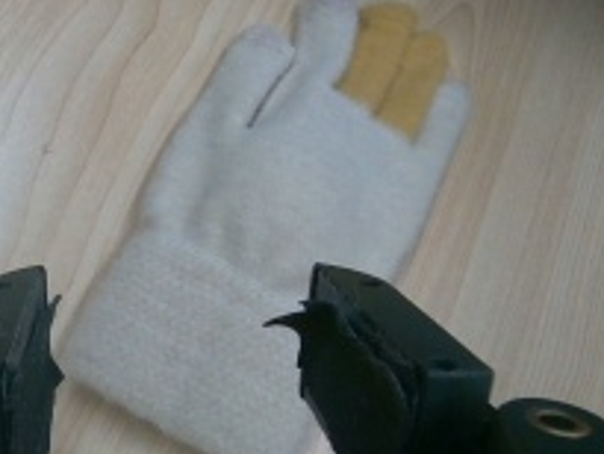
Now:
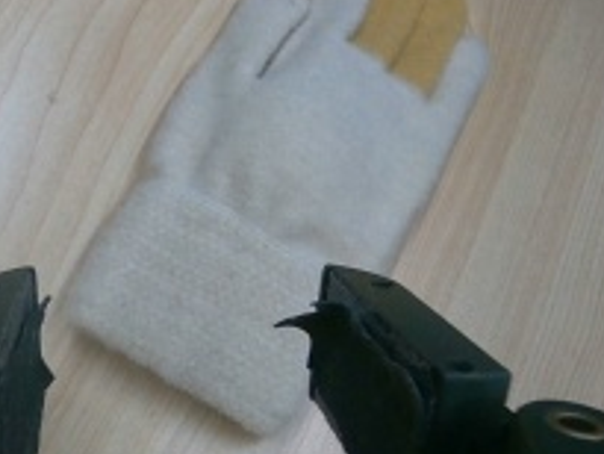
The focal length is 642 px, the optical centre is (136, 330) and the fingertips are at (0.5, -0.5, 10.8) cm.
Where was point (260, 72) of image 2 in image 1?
[250, 121]
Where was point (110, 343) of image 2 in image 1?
[109, 396]
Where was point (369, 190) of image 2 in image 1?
[359, 236]
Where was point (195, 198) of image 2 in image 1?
[189, 250]
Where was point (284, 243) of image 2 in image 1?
[278, 292]
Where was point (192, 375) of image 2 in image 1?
[191, 427]
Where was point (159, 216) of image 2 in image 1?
[154, 268]
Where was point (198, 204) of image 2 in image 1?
[192, 256]
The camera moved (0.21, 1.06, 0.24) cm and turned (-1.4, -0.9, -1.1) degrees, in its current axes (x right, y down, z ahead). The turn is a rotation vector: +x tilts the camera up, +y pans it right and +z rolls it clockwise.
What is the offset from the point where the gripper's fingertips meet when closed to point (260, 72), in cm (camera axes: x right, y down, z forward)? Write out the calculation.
Same point in image 1: (250, 121)
Lens distortion: small
With the camera's turn undone = (250, 121) rotated by (1.4, 0.9, 1.1) degrees = (266, 105)
Disparity in y = 105 - 72 = 33 px
Pixels from centre = 105 - 330 = -225 px
Depth = (focal length · move down - pixels from centre · move ahead) / disparity = (642 · 1.06 - (-225) · 0.24) / 33 = (680.52 - (-54)) / 33 = 734.52 / 33 = 22.3 cm
Right of the camera = (x - centre x) · depth / focal length = (260 - 136) · 22.3 / 642 = 4.3 cm
Down from the camera = (y - centre y) · depth / focal length = (72 - 330) · 22.3 / 642 = -9.0 cm
From the fingertips = (right, down, depth) - fingertips = (4.3, -9.0, 22.3) - (0.5, -0.5, 10.8) = (3.8, -8.5, 11.5) cm
Would closing now pinch that exact spot? no
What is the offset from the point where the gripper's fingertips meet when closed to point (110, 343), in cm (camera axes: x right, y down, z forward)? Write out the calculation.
Same point in image 1: (109, 396)
Lens distortion: small
With the camera's turn undone = (109, 396) rotated by (1.4, 0.9, 1.1) degrees = (118, 380)
Disparity in y = 380 - 343 = 37 px
Pixels from centre = 380 - 330 = 50 px
Depth = (focal length · move down - pixels from centre · move ahead) / disparity = (642 · 1.06 - 50 · 0.24) / 37 = (680.52 - 12) / 37 = 668.52 / 37 = 18.1 cm
Right of the camera = (x - centre x) · depth / focal length = (110 - 136) · 18.1 / 642 = -0.7 cm
Down from the camera = (y - centre y) · depth / focal length = (343 - 330) · 18.1 / 642 = 0.4 cm
From the fingertips = (right, down, depth) - fingertips = (-0.7, 0.4, 18.1) - (0.5, -0.5, 10.8) = (-1.2, 0.9, 7.3) cm
Would closing now pinch that exact spot? no
